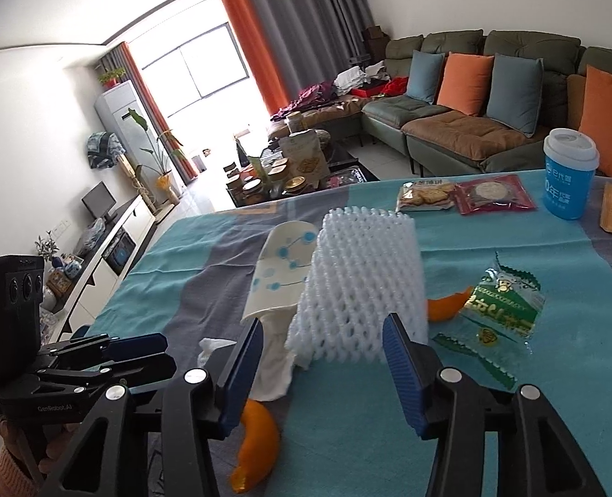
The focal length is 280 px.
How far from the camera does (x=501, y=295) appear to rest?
11.5 centimetres

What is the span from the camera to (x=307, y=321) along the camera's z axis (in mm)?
148

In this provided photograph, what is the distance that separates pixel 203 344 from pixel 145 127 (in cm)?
357.8

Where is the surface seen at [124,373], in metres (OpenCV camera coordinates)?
(-0.115, 0.077, 0.137)

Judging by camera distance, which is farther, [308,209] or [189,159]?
[189,159]

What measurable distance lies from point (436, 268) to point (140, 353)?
0.844 feet

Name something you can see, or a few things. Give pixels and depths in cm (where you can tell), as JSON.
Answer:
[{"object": "white lid", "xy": [571, 147]}, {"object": "long green sofa", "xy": [457, 118], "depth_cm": 128.3}, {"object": "orange peel", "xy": [255, 450], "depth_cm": 12.6}, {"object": "white foam net", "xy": [361, 296]}]

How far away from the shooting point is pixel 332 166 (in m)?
1.179

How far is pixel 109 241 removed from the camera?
6.546 feet

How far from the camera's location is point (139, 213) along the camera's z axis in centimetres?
261.6

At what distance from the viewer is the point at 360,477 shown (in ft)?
0.376

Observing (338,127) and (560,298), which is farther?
(338,127)

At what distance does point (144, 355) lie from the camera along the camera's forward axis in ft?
0.659

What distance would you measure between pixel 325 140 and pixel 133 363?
1.409 meters

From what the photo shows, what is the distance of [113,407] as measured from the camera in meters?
0.056

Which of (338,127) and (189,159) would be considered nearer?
(338,127)

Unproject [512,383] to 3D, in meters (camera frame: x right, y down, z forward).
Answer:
(0.104, 0.069, 0.102)

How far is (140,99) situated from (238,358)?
4.020m
